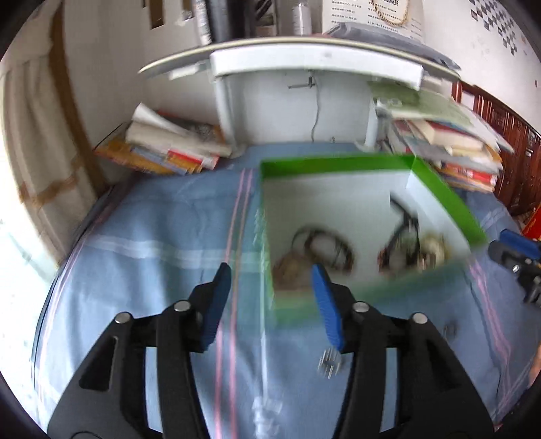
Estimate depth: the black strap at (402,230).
Around 18.7 centimetres
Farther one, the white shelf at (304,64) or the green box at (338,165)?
The green box
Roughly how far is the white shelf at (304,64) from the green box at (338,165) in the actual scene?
Around 16.1 centimetres
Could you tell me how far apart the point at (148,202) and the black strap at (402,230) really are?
Around 41.3 centimetres
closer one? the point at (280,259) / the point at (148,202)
The point at (280,259)
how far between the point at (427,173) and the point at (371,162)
Around 10.4 centimetres
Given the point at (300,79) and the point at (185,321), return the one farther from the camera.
The point at (300,79)
